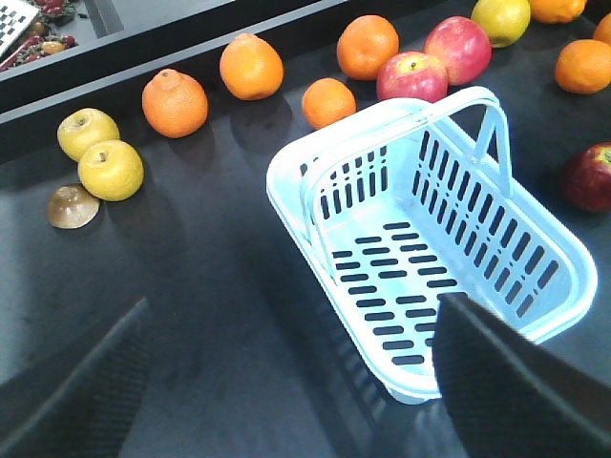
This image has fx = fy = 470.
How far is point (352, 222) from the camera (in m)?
0.593
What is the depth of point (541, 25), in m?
0.763
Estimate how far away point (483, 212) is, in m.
0.501
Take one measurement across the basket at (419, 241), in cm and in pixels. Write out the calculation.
Physical span ≈ 19.8 cm
Endpoints: (328, 295), (518, 183)
Span in pixels = √((518 - 328)² + (295 - 183)²) = 221 px
